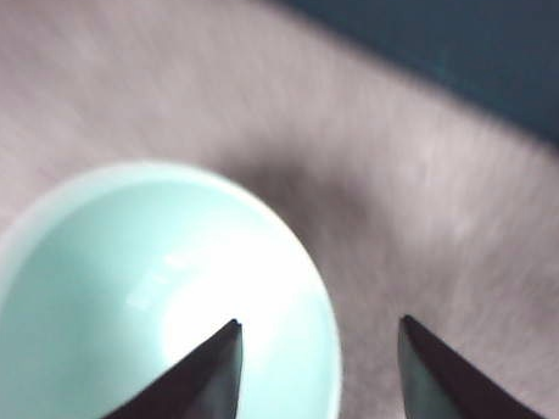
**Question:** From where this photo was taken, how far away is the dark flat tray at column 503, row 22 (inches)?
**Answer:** 7.8

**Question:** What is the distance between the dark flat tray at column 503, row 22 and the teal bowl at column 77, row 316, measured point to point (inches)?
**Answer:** 7.5

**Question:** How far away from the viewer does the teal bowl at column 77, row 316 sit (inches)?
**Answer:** 8.2

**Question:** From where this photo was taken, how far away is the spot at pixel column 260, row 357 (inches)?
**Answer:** 8.3

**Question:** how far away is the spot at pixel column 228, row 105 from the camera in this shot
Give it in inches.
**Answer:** 9.0

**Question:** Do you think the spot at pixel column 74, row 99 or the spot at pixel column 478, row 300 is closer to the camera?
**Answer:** spot at pixel column 478, row 300

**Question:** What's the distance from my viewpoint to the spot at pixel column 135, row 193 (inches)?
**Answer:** 7.2

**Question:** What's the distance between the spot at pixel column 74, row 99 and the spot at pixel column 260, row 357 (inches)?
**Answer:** 5.5

